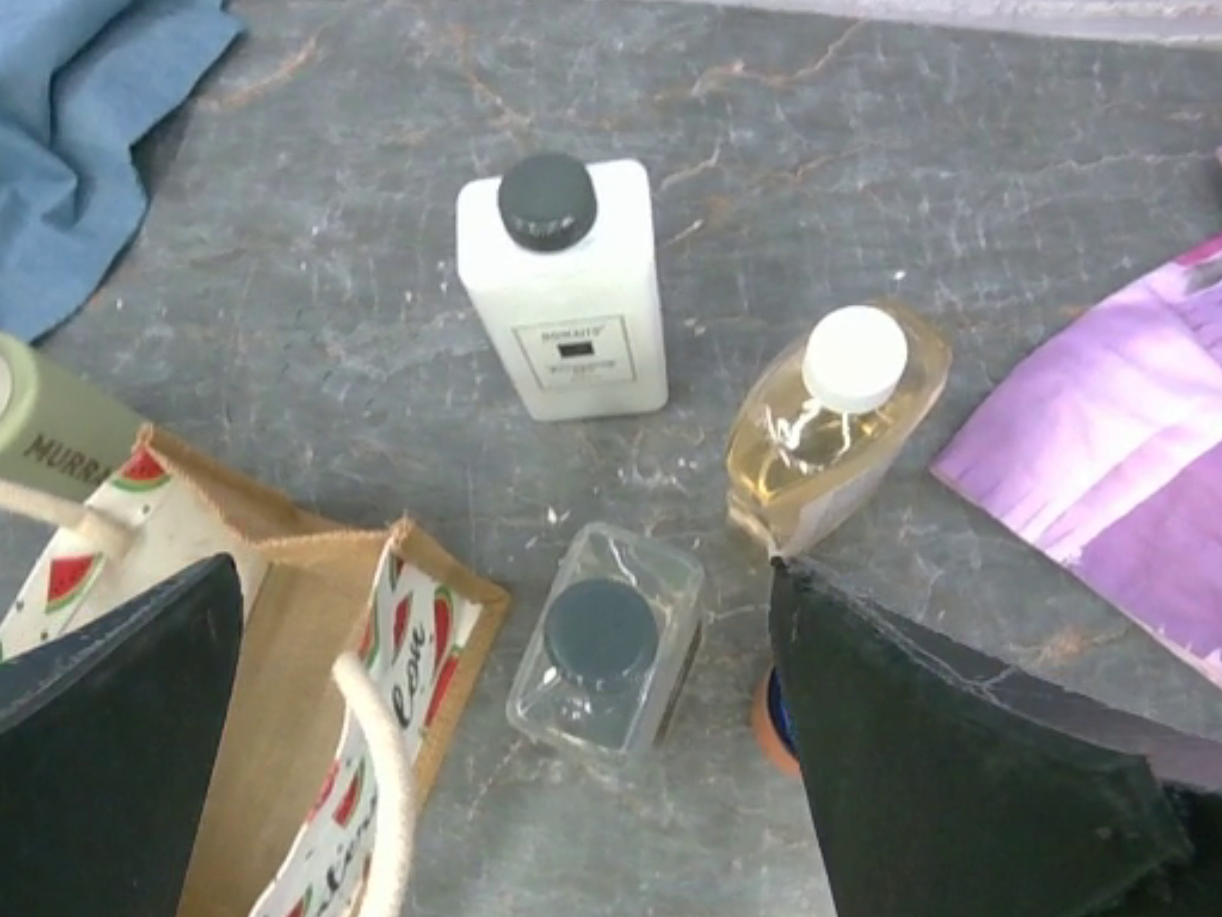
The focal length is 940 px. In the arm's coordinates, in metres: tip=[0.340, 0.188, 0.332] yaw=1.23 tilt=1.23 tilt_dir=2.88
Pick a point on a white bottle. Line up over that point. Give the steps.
White bottle: pixel (552, 235)
Where the gripper would land: (603, 691)
Gap right in the picture ~ -0.013 m
Gap up in the picture ~ 0.162 m
Picture right, in the arm's axes = (cos(yaw), sin(yaw)) = (cos(1.23), sin(1.23)) = (0.334, 0.942)
Picture up, in the arm's axes = (-sin(yaw), cos(yaw)) = (-0.942, 0.334)
Move = gap right * picture right + gap up * picture up = -0.013 * (0.334, 0.942) + 0.162 * (-0.942, 0.334) = (-0.157, 0.042) m
Target = tip + move = (0.340, 0.188) + (-0.157, 0.042) = (0.183, 0.230) m
Distance to move = sqrt((-0.157)**2 + 0.042**2) = 0.163 m
Already lined up (within 0.02 m)? 0.163 >= 0.02, so no
